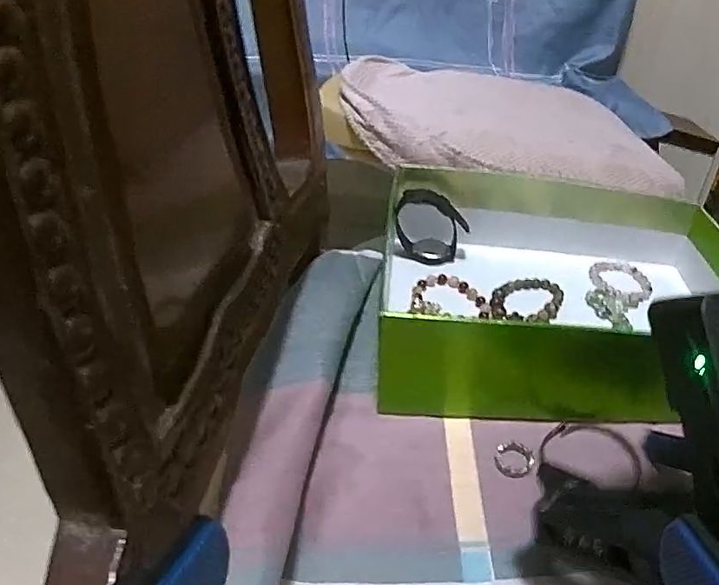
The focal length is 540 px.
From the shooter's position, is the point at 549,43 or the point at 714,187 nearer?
the point at 549,43

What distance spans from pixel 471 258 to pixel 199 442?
0.306m

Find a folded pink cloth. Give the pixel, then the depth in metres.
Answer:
(493, 119), 0.520 metres

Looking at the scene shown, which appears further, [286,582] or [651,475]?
[651,475]

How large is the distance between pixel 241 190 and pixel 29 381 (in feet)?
0.496

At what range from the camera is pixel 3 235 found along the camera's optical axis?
0.105 m

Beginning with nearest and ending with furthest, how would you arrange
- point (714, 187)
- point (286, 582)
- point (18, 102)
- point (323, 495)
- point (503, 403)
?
point (18, 102)
point (286, 582)
point (323, 495)
point (503, 403)
point (714, 187)

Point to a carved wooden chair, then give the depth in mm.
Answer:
(77, 162), 128 mm

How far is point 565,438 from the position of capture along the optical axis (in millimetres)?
283

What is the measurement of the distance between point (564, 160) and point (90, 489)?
1.466 ft

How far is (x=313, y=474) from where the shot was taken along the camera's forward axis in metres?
0.262

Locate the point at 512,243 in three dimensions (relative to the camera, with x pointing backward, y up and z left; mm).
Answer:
(-449, 44, -131)

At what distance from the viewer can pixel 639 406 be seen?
282 millimetres

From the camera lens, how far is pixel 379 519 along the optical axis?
24.2cm

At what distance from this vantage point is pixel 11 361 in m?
0.117

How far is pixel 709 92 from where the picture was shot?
0.985m

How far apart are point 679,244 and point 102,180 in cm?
46.1

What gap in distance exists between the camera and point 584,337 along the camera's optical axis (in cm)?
25.5

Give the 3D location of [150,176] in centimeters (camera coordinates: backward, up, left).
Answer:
(-16.9, 4.1, 7.1)
